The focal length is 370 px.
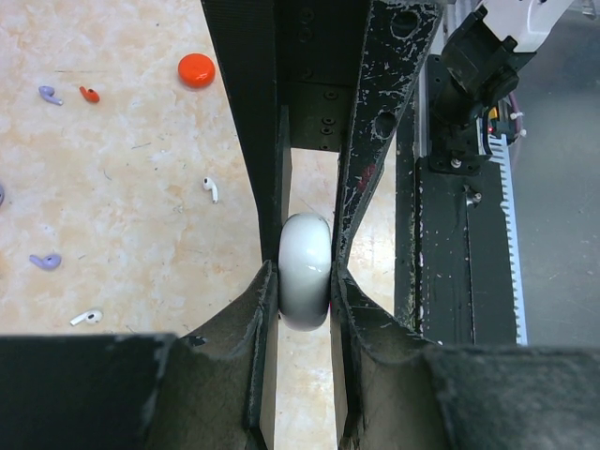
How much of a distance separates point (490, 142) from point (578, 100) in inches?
7.09

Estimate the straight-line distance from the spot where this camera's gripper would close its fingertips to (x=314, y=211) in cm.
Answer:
30.8

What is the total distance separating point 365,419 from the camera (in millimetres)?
66

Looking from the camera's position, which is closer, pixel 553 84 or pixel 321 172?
pixel 321 172

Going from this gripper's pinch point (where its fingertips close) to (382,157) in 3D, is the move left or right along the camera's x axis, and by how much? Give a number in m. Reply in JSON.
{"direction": "right", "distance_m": 0.027}

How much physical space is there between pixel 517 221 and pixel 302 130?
0.411 meters

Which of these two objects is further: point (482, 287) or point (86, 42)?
point (86, 42)

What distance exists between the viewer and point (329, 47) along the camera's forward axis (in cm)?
13.0

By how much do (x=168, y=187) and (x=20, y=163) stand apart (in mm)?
180

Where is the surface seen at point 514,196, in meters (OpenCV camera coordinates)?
(0.281, -0.039, 0.488)

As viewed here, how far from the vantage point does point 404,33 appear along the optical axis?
108 mm

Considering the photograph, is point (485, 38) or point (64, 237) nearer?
point (485, 38)

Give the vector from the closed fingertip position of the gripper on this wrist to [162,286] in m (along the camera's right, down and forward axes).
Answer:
(-0.159, 0.049, 0.258)

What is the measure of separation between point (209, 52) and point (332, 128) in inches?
16.94

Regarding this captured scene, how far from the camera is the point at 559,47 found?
1.943 feet

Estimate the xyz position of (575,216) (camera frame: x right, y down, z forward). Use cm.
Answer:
(36.3, -1.3, 48.6)

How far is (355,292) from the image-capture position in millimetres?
110

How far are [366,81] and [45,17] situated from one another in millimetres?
608

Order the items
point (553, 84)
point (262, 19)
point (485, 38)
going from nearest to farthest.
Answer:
1. point (262, 19)
2. point (485, 38)
3. point (553, 84)

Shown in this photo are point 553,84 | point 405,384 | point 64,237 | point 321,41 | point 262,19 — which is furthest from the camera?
point 553,84

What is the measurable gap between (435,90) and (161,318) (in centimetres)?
47.3

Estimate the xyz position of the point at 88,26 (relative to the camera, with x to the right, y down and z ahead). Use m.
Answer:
(-0.309, -0.284, 0.517)

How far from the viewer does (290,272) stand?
0.132 metres

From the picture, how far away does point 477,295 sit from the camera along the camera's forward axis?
434 millimetres

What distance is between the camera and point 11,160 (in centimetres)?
43.8

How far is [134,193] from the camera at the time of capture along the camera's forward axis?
440mm

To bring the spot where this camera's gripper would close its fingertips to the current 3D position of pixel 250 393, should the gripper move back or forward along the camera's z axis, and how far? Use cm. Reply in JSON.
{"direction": "back", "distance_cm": 7.8}
